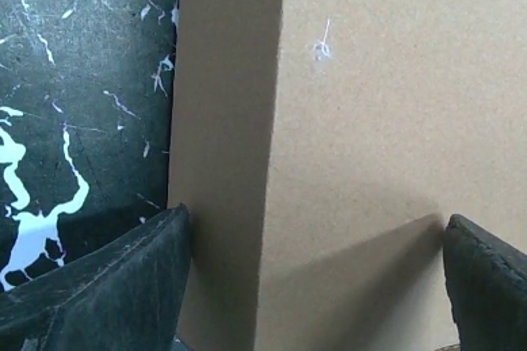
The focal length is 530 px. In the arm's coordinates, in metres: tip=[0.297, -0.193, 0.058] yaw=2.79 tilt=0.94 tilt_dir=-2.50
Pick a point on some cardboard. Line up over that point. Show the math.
Cardboard: pixel (426, 16)
Spot straight below the gripper: (314, 226)
Gap right in the picture ≈ 0.021 m
Gap up in the picture ≈ 0.057 m
Picture right, in the arm's axes = (cos(yaw), sin(yaw)) = (cos(2.79), sin(2.79)) = (-0.939, 0.344)
Picture up, in the arm's axes = (-sin(yaw), cos(yaw)) = (-0.344, -0.939)
Move = gap right * picture right + gap up * picture up = 0.021 * (-0.939, 0.344) + 0.057 * (-0.344, -0.939) = (-0.039, -0.046) m
New position = tip + move = (0.297, -0.193) + (-0.039, -0.046) = (0.258, -0.239) m
Length of the move = sqrt((-0.039)^2 + (-0.046)^2) = 0.060 m
Lined up before the move (within 0.02 m)? 0.060 >= 0.02, so no
